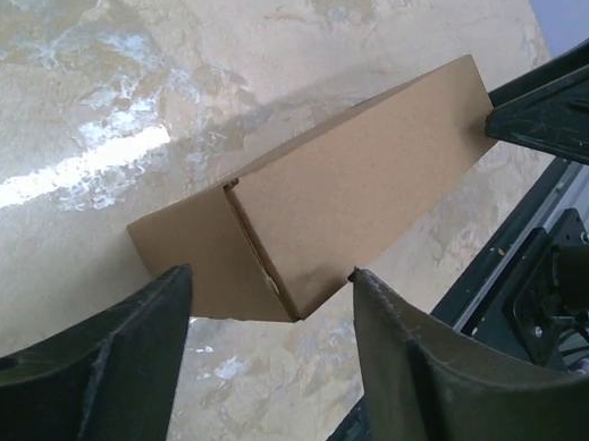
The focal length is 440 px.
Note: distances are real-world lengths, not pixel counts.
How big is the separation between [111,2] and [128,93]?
0.047 meters

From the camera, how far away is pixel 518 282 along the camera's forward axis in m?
0.401

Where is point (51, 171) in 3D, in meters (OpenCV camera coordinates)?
(-0.105, -0.021, 0.189)

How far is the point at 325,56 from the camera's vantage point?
0.302 m

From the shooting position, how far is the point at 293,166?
0.477ft

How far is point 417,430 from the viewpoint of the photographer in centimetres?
7.6

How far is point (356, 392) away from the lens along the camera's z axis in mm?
276

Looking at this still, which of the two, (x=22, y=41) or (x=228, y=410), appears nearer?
(x=22, y=41)

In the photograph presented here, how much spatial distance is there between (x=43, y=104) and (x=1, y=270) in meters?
0.072

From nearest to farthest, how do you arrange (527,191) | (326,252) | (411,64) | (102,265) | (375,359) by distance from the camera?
(375,359), (326,252), (102,265), (411,64), (527,191)

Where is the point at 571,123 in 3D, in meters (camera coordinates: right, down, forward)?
(0.124, -0.044, 0.194)

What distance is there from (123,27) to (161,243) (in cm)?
11.5

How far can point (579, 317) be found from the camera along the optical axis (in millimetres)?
426

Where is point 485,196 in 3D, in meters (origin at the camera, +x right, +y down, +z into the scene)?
(0.175, -0.022, 0.404)

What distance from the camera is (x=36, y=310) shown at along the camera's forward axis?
17.8 centimetres

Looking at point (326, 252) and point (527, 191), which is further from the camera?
point (527, 191)

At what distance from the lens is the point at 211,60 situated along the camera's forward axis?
246mm

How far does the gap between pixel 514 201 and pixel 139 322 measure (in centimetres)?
42.6

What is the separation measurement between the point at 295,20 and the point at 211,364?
0.722 ft

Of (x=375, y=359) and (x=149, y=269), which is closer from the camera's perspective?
(x=375, y=359)

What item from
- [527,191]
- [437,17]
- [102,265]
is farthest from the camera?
[527,191]

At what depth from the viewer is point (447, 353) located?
81 mm

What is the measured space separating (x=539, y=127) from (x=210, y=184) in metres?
0.162
